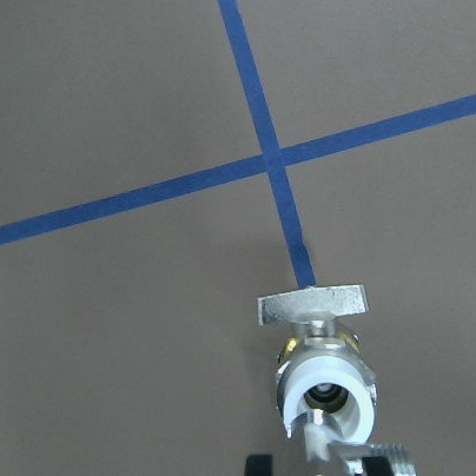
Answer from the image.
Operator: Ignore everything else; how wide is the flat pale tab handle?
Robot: 1.2 centimeters
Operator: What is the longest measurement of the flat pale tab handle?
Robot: 4.8 centimeters
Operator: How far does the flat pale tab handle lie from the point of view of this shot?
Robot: 23.8 centimeters
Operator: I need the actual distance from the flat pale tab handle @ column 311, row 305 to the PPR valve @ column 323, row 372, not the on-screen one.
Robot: 4.2 centimeters
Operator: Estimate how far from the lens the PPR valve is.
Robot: 20.0 centimeters
